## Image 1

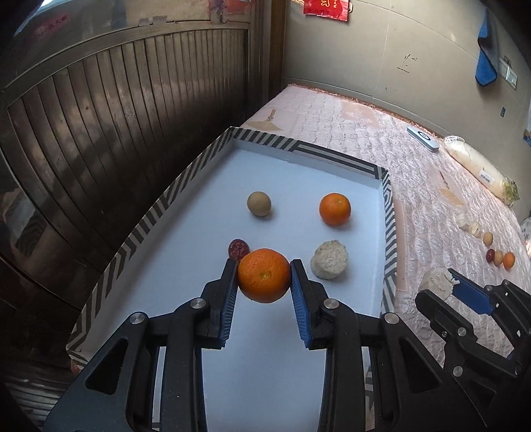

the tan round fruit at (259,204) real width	2.4 cm
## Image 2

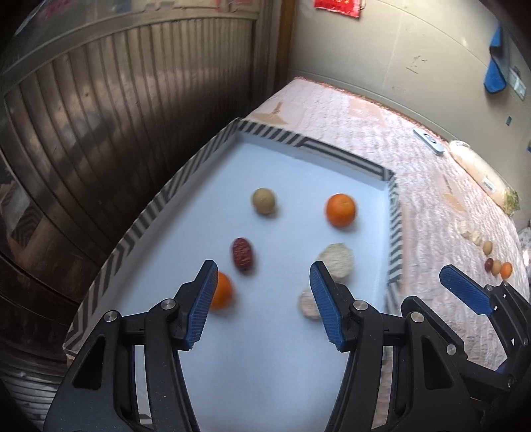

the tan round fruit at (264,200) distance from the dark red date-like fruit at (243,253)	5.6 cm
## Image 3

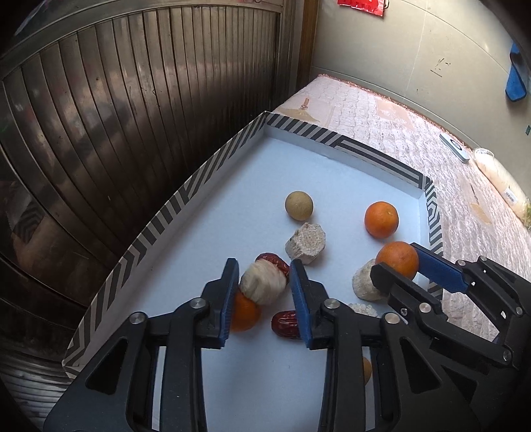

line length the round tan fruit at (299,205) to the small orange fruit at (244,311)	9.3 cm
